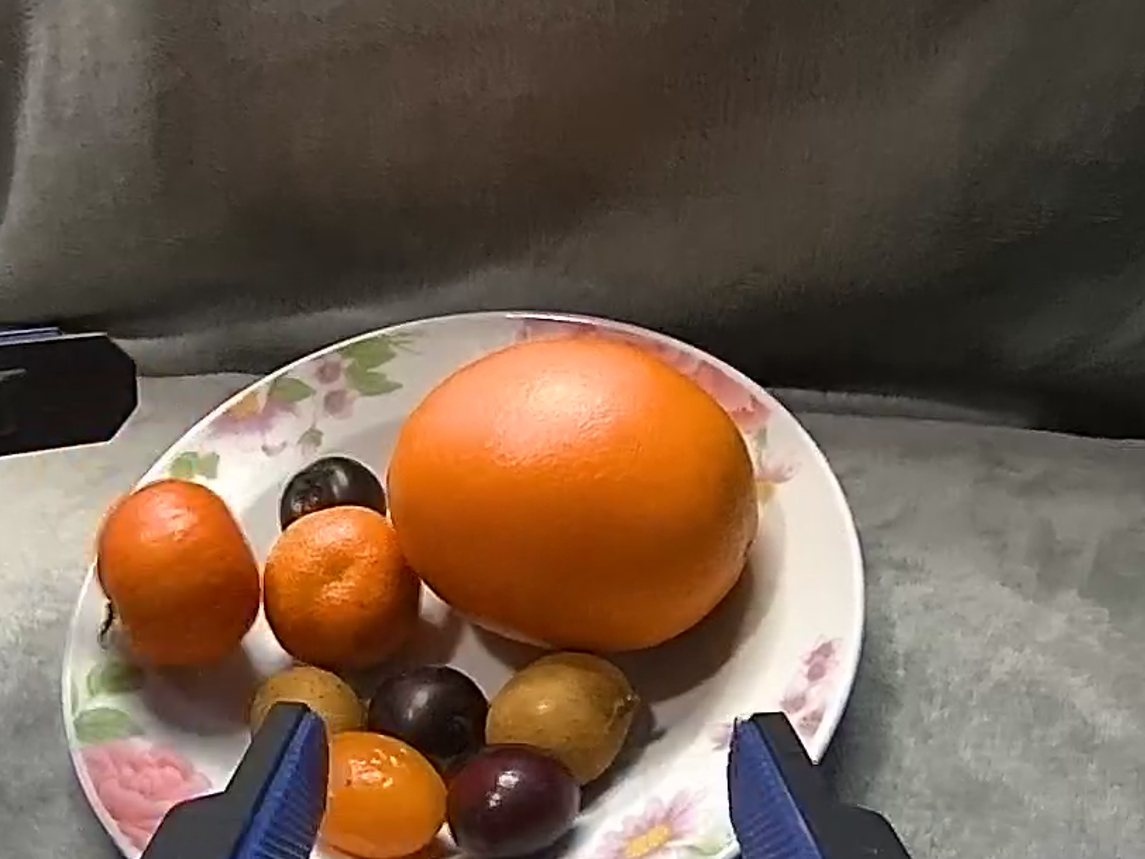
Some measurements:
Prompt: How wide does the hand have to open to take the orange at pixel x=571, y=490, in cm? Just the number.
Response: 7.4

